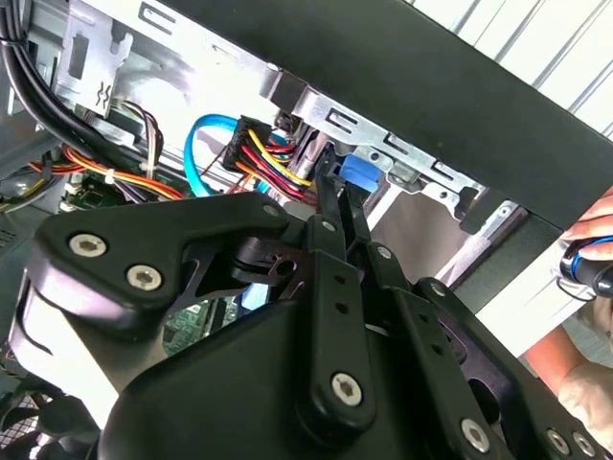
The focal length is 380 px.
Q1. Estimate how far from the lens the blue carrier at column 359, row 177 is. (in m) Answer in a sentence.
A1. The depth of the blue carrier at column 359, row 177 is 0.155 metres.

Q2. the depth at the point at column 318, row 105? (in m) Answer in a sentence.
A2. The point at column 318, row 105 is at a depth of 0.133 metres.

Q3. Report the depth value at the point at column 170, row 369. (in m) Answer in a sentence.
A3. Measured from the camera, the point at column 170, row 369 is 0.062 metres away.

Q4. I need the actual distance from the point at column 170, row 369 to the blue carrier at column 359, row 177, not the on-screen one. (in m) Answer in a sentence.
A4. The segment joining the point at column 170, row 369 and the blue carrier at column 359, row 177 has a length of 0.112 metres.

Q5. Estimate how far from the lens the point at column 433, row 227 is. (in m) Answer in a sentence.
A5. Relative to the camera, the point at column 433, row 227 sits at a depth of 0.223 metres.

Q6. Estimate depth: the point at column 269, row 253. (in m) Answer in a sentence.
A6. Relative to the camera, the point at column 269, row 253 sits at a depth of 0.110 metres.

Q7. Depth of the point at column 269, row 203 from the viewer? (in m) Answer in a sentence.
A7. In camera coordinates, the point at column 269, row 203 has a depth of 0.114 metres.

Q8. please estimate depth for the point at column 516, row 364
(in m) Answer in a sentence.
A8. The distance from the camera to the point at column 516, row 364 is 0.099 metres.

